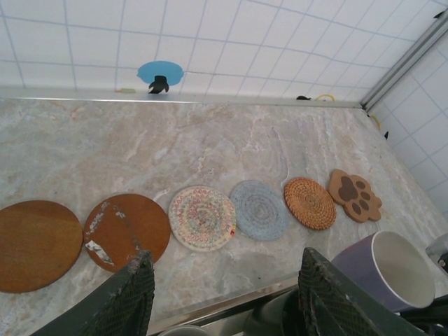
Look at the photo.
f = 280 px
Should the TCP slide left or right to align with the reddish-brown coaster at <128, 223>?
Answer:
My answer: left.
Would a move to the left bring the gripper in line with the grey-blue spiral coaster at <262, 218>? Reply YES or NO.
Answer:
NO
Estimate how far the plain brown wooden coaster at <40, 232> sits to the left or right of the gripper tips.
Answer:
22.1 cm to the left to line up with the plain brown wooden coaster at <40, 232>.
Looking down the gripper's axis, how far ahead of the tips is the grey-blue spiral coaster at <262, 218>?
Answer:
Estimated 29.0 cm.
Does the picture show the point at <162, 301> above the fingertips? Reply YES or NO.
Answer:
NO.
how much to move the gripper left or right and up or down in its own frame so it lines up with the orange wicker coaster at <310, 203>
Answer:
The alignment correction needed for the orange wicker coaster at <310, 203> in the gripper frame is 15.7 cm to the right and 21.3 cm down.
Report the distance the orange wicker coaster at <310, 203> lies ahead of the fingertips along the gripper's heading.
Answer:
34.8 cm from the fingertips.
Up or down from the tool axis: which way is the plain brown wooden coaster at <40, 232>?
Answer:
In the gripper frame, pointing straight at the plain brown wooden coaster at <40, 232> requires the gripper to move down.
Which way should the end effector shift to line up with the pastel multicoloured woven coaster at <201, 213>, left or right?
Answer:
That's left.
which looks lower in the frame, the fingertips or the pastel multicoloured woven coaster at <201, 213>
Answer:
In the frame, the fingertips appear lower than the pastel multicoloured woven coaster at <201, 213>.
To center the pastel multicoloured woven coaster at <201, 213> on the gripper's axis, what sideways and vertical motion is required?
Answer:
To line the gripper up with the pastel multicoloured woven coaster at <201, 213> in its own frame, it should move 3.6 cm to the left and 17.8 cm down.
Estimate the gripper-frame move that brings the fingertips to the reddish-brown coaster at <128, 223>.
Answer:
The hand-frame displacement from the fingertips to the reddish-brown coaster at <128, 223> is 12.9 cm to the left, 16.0 cm down and 22.2 cm forward.
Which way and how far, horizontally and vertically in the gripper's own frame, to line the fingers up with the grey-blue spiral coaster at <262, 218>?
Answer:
The alignment correction needed for the grey-blue spiral coaster at <262, 218> in the tool frame is 6.1 cm to the right and 20.4 cm down.
